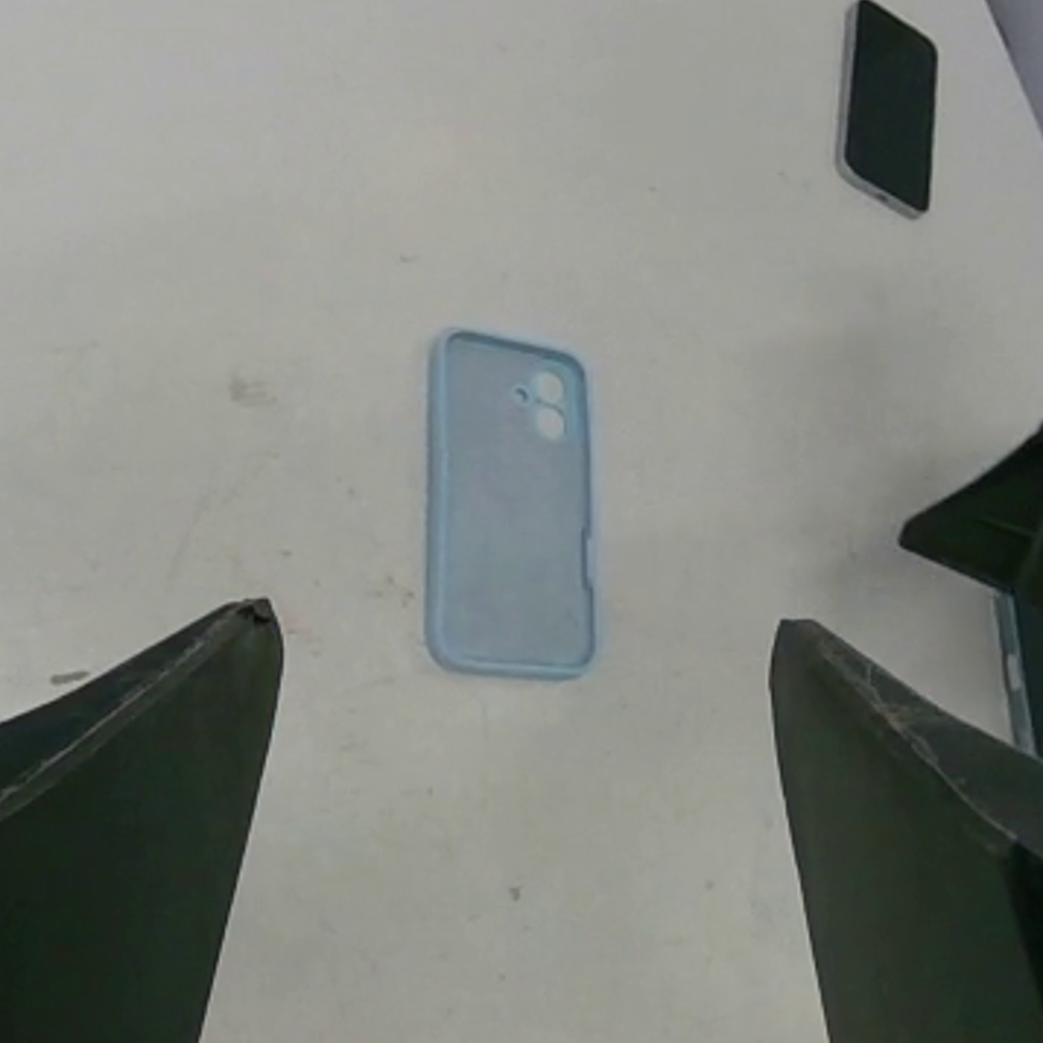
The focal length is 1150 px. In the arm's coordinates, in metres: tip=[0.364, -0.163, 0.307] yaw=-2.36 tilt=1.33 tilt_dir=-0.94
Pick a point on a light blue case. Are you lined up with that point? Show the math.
Light blue case: at (509, 404)
Where the gripper would land if lowered straight down: (113, 847)
Gap right in the picture ≈ 0.139 m
Gap up in the picture ≈ 0.199 m
Picture right, in the arm's axes = (cos(yaw), sin(yaw)) = (cos(-2.36), sin(-2.36)) = (-0.710, -0.704)
Picture up, in the arm's axes = (-sin(yaw), cos(yaw)) = (0.704, -0.710)
Move = gap right * picture right + gap up * picture up = 0.139 * (-0.710, -0.704) + 0.199 * (0.704, -0.710) = (0.041, -0.239) m
Target = tip + move = (0.364, -0.163) + (0.041, -0.239) = (0.405, -0.402) m
Length of the move = sqrt(0.041^2 + (-0.239)^2) = 0.242 m
Lined up (within 0.02 m)? 0.242 >= 0.02, so no
